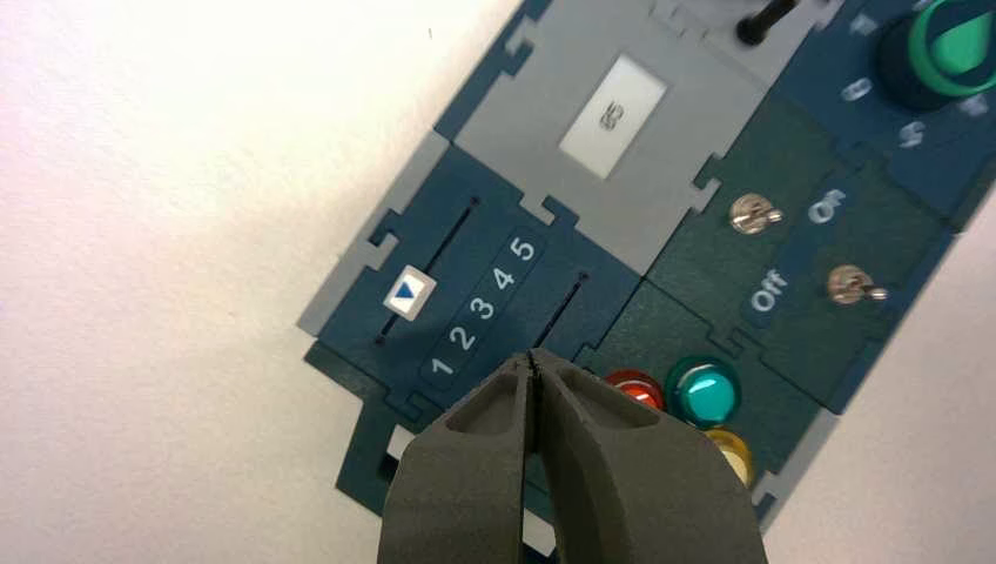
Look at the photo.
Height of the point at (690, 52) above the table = 0.0 cm
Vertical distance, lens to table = 21.7 cm
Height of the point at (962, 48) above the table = 2.4 cm
